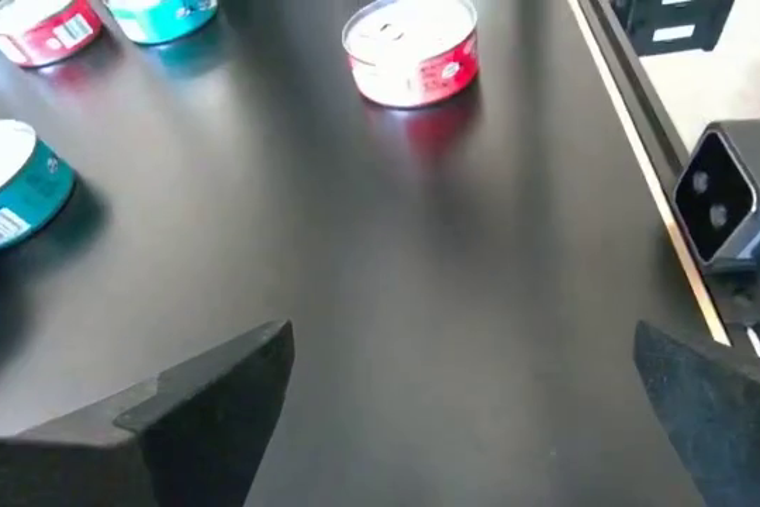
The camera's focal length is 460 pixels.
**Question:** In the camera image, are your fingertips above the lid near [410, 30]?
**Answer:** no

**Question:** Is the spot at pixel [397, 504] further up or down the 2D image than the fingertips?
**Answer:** down

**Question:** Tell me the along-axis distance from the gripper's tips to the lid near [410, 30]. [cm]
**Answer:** 22.9

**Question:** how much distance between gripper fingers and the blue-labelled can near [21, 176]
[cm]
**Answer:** 29.5

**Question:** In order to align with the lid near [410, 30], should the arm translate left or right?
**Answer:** left

